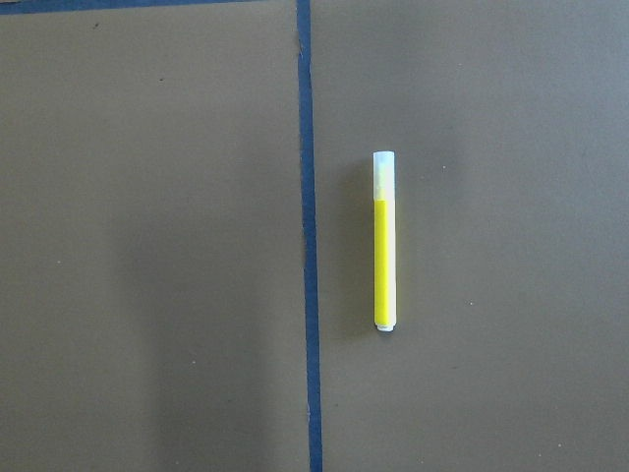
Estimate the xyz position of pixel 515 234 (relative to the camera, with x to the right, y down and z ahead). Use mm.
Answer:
(150, 0, 341)

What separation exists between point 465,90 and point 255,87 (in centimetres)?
15.7

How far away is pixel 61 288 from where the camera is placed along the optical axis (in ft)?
1.165

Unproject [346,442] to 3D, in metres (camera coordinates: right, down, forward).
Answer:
(0.024, 0.160, 0.351)

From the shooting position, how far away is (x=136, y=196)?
350 mm

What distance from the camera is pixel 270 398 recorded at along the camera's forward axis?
1.155 ft

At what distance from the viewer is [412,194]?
34.3 cm

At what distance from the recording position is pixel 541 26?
0.335m

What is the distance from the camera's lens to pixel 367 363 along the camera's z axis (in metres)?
0.348

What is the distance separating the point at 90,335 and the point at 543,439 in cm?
35.7

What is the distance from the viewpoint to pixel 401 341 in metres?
0.347

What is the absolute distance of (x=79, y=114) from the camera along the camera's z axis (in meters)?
0.350

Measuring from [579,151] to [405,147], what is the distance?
12.9 centimetres

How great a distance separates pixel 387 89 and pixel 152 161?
18.7 centimetres

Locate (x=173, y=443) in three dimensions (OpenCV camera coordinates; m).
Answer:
(-0.112, 0.164, 0.356)

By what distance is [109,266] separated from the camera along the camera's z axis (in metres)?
0.353

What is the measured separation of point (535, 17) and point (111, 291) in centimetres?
38.1

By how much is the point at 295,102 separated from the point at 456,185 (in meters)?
0.136
